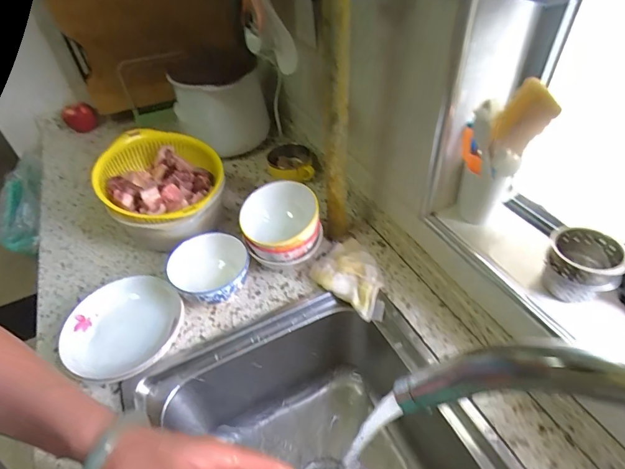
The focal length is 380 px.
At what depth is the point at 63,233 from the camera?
2.499ft

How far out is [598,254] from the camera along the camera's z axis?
0.452 m

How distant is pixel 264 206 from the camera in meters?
0.622

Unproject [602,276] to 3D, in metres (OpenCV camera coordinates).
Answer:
(0.314, 0.045, 0.413)

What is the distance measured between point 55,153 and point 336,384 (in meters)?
0.888

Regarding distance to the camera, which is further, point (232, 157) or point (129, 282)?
point (232, 157)

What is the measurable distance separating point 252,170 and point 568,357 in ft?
2.543

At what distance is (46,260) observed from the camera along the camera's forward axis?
70.4cm

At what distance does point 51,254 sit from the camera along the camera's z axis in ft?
2.343

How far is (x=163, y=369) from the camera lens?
0.544 meters

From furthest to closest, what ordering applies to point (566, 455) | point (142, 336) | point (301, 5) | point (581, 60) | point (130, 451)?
point (301, 5)
point (142, 336)
point (581, 60)
point (566, 455)
point (130, 451)

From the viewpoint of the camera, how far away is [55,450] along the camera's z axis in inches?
11.57

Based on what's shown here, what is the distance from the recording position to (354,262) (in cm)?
62.6

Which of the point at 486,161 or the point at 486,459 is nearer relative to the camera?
the point at 486,459

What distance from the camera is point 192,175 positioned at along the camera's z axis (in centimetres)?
71.4

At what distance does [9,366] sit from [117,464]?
134mm

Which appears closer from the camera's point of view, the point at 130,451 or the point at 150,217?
the point at 130,451

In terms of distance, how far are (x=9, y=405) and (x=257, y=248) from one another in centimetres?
35.2

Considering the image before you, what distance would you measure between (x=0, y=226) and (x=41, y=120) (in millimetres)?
343

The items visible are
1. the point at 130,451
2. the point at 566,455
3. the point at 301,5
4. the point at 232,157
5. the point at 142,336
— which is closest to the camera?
the point at 130,451

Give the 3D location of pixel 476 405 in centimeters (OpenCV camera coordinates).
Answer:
(20.4, 21.4, 47.8)

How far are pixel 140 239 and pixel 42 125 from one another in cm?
59.9

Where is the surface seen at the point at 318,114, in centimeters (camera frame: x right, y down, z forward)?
(1.2, -24.9, 79.5)
